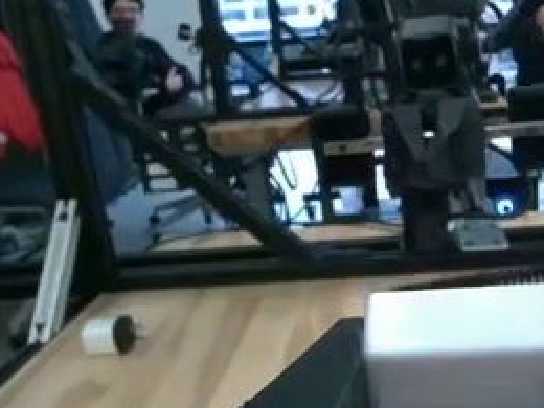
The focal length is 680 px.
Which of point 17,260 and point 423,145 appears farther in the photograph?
point 17,260

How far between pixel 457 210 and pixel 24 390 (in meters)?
0.437

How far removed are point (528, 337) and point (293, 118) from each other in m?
1.745

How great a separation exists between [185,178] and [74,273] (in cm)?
16.1

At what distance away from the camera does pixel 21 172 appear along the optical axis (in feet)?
9.150

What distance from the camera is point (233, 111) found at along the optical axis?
6.454 ft

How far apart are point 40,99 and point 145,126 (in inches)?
4.04

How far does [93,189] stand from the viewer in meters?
0.765

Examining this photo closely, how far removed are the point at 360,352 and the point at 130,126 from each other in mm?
663

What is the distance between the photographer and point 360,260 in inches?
28.45

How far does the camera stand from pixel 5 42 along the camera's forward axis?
9.668 feet

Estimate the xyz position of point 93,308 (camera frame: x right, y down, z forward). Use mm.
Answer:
(-179, 109, 759)

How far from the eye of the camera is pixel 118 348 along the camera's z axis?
63.7 centimetres

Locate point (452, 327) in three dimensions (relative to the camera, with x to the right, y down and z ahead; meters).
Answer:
(0.026, 0.018, 0.095)

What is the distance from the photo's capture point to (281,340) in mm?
616

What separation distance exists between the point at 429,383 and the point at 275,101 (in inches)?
75.90

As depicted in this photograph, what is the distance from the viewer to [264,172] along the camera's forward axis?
5.901 feet

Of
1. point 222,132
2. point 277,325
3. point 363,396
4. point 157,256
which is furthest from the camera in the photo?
point 222,132

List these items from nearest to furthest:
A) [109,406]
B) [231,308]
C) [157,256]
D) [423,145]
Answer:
1. [423,145]
2. [109,406]
3. [231,308]
4. [157,256]

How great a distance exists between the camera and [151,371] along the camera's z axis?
60.0cm

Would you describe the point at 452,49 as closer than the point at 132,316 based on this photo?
Yes

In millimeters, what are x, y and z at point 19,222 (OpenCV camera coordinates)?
(-920, 77, 2832)
